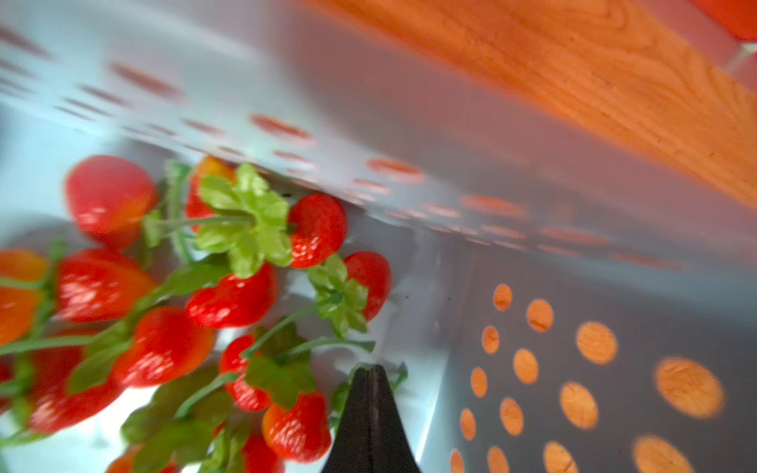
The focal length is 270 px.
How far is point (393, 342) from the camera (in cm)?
10.7
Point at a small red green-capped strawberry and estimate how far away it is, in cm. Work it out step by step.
Location: (172, 345)
Edges: (134, 336), (190, 371)
Apparent span = √((190 - 134)² + (371 - 336)²) = 66 px
Actual span ≈ 1.9 cm
Distance from the camera = focal length × actual span / apparent span = 270 × 1.9 / 66 = 7.8 cm
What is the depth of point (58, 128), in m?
0.084
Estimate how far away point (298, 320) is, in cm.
10.0
